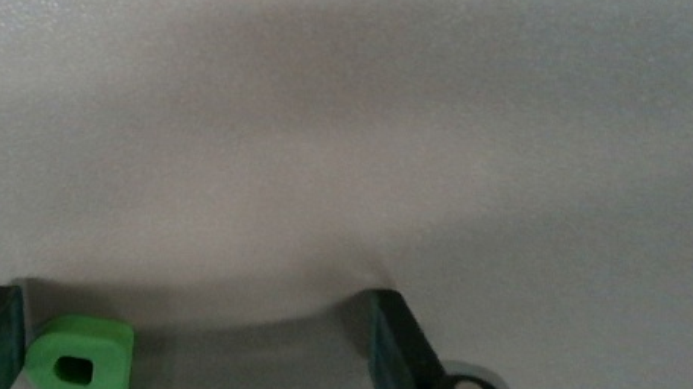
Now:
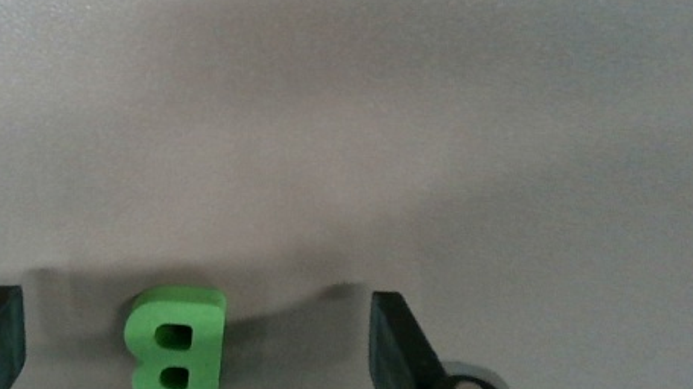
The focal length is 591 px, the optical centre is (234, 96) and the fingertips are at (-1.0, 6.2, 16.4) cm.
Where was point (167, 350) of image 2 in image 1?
[67, 383]
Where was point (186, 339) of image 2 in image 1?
[86, 373]
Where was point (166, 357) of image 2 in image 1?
out of view
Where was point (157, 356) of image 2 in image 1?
out of view
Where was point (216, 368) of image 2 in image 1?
out of view
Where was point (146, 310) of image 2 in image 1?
[46, 341]
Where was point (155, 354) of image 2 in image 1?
[54, 387]
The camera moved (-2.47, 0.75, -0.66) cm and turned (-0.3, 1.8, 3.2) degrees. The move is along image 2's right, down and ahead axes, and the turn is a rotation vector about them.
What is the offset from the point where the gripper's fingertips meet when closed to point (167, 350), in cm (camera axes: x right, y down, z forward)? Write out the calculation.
In image 1: (67, 383)
Lens distortion: small
Corrected for the turn = (67, 383) rotated by (0.3, -1.8, -3.2) degrees = (64, 391)
Parallax in x = 64 - 167 = -103 px
Pixels from centre = 64 - 234 = -170 px
Depth = (focal length * move right - pixels from centre * move ahead) / parallax = (591 * (-2.47) - (-170) * (-0.66)) / (-103) = (-1459.77 - 112.2) / (-103) = -1571.97 / (-103) = 15.3 cm
Right of the camera = (x - centre x) * depth / focal length = (167 - 234) * 15.3 / 591 = -1.7 cm
Down from the camera = (y - centre y) * depth / focal length = (350 - 96) * 15.3 / 591 = 6.6 cm
From the fingertips = (right, down, depth) - fingertips = (-1.7, 6.6, 15.3) - (-1.0, 6.2, 16.4) = (-0.7, 0.4, -1.1) cm
Is that point where the fingertips would close? yes
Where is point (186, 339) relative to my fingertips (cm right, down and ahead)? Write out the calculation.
In image 1: (86, 373)
Lens distortion: small
Corrected for the turn = (86, 373) rotated by (0.3, -1.8, -3.2) degrees = (82, 380)
Parallax in x = 82 - 186 = -104 px
Pixels from centre = 82 - 234 = -152 px
Depth = (focal length * move right - pixels from centre * move ahead) / parallax = (591 * (-2.47) - (-152) * (-0.66)) / (-104) = (-1459.77 - 100.32) / (-104) = -1560.09 / (-104) = 15.0 cm
Right of the camera = (x - centre x) * depth / focal length = (186 - 234) * 15.0 / 591 = -1.2 cm
Down from the camera = (y - centre y) * depth / focal length = (339 - 96) * 15.0 / 591 = 6.2 cm
From the fingertips = (right, down, depth) - fingertips = (-1.2, 6.2, 15.0) - (-1.0, 6.2, 16.4) = (-0.2, 0.0, -1.4) cm
Is that point where the fingertips would close? yes
